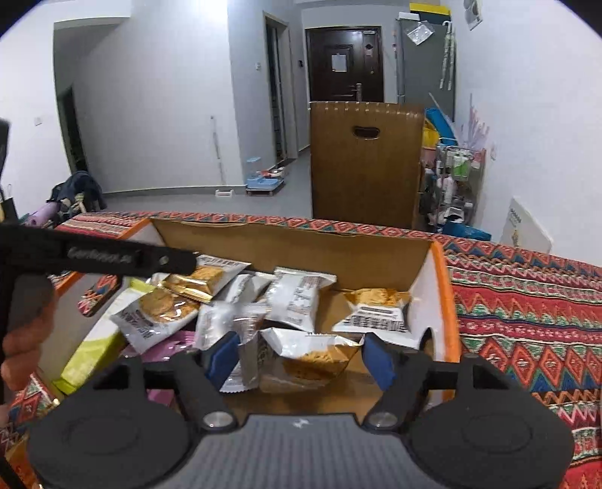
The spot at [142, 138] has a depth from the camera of 2.62 m.
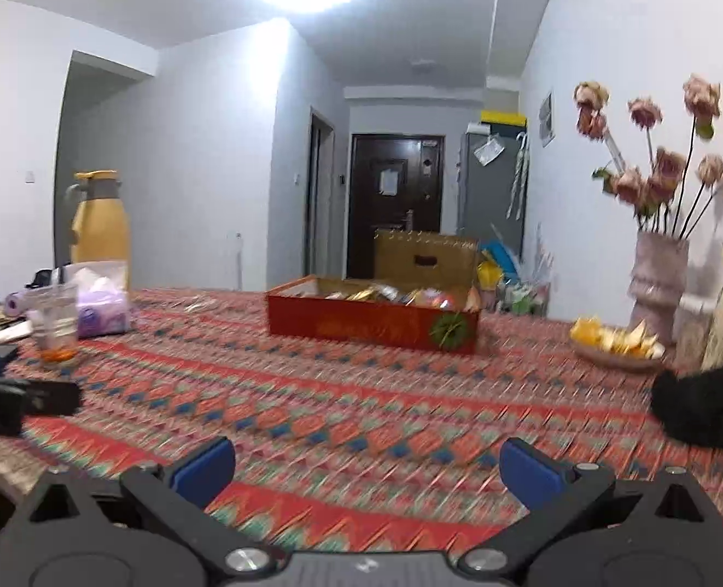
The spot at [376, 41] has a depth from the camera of 3.38 m.
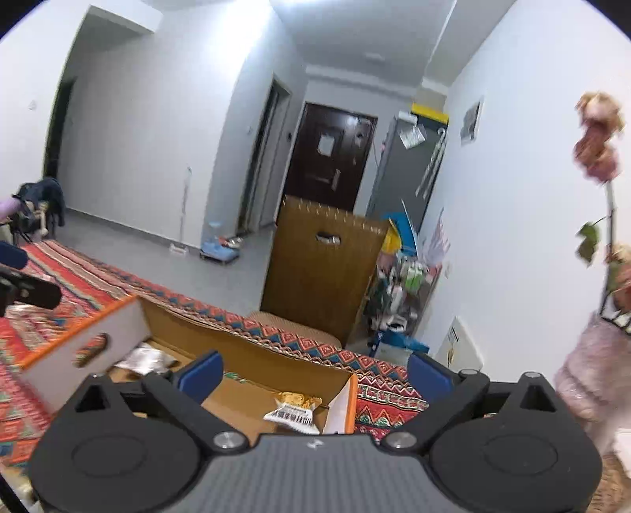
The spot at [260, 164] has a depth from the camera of 3.57 m.
